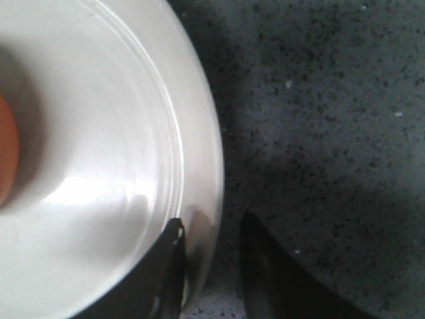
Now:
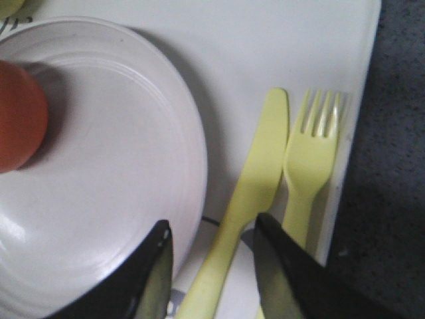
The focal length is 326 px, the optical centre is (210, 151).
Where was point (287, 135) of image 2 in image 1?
out of view
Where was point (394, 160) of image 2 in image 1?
out of view
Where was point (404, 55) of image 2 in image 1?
out of view
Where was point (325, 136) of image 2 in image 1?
out of view
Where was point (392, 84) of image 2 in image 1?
out of view
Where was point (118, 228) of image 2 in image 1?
out of view
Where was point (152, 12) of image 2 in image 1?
out of view
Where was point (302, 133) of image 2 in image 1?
out of view
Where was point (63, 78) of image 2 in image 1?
out of view
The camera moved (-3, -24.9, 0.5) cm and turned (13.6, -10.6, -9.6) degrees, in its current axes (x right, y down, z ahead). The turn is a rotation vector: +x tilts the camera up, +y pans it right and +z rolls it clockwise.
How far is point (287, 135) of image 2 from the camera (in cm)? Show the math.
Match in image 1: out of view, so can't triangulate
Estimated depth ≈ 18.0 cm
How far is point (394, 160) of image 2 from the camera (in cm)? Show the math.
Match in image 1: out of view, so can't triangulate
Estimated depth ≈ 17.2 cm
